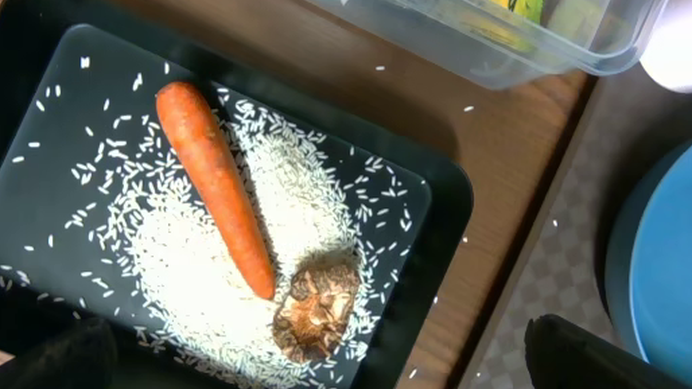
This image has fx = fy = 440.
Q1. How far off is the carrot at (218, 191) from whoever took this picture? Answer in mm.
A1. 243 millimeters

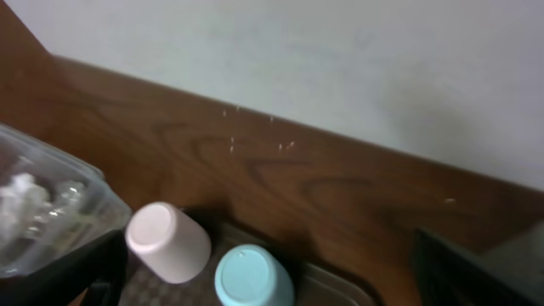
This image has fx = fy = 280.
Q2. How far off is the pale wall at (340, 67) from whoever took this picture? Answer in mm.
A2. 341 millimeters

